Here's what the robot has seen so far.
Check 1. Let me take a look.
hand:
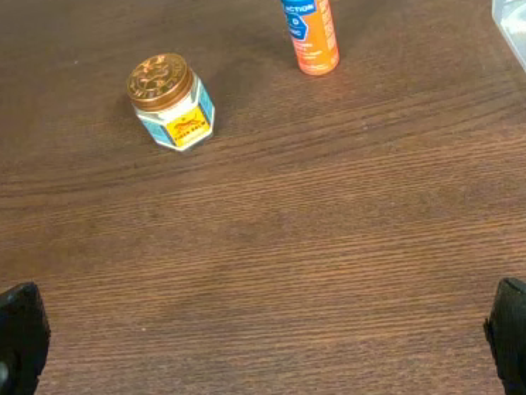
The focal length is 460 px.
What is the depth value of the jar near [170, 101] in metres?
It's 0.263 m away.
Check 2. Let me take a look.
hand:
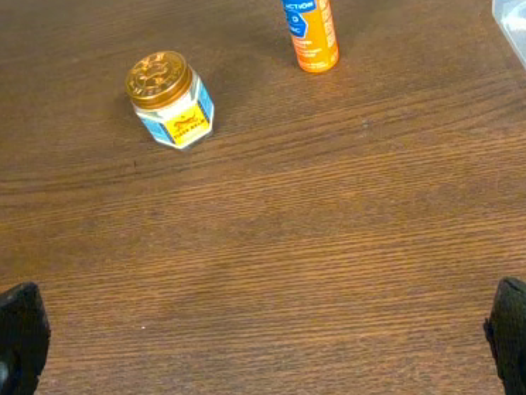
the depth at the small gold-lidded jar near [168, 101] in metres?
0.263 m.
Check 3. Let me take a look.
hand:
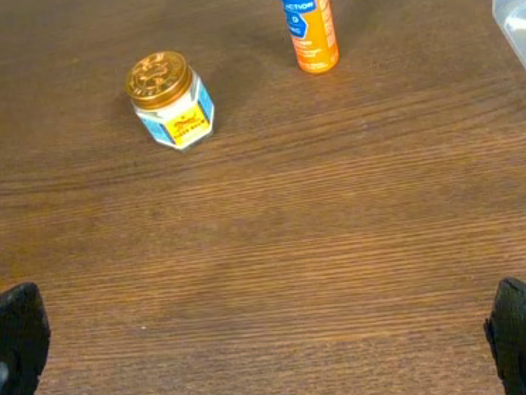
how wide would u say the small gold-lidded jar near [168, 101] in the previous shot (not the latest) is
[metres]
That'd be about 0.043 m.
